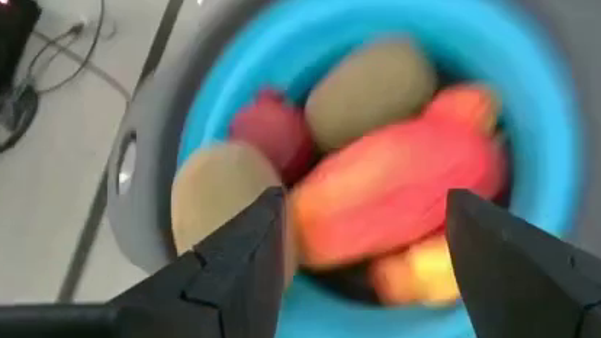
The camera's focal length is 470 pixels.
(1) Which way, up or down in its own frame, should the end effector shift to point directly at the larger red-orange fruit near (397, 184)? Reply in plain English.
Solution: The gripper should go down.
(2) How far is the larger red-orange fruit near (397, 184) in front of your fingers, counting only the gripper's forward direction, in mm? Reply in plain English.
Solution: 80 mm more.
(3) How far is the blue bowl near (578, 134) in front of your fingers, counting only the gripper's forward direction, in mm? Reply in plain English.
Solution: 58 mm more.
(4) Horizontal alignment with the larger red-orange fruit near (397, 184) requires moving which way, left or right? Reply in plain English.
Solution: My answer: right.
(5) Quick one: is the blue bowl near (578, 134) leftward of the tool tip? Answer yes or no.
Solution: No.
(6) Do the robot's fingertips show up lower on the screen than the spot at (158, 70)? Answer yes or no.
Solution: Yes.
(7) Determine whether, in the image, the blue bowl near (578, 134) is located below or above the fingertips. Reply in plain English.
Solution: The blue bowl near (578, 134) appears above the fingertips in the image.
